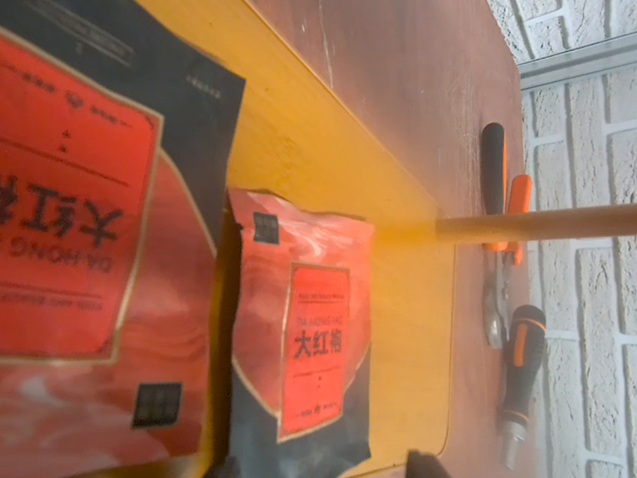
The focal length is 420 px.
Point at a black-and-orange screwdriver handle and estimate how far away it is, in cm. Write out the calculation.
Location: (529, 333)
Opposite edges: (506, 465), (533, 305)
Size in the image = √((533 − 506)² + (465 − 305)²) = 162 px
Real size ≈ 14.6 cm
Distance = focal length × real size / size in the image = 420 × 14.6 / 162 = 37.9 cm
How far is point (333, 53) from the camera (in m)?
0.184
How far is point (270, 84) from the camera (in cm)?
14.0
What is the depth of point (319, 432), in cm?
13.9
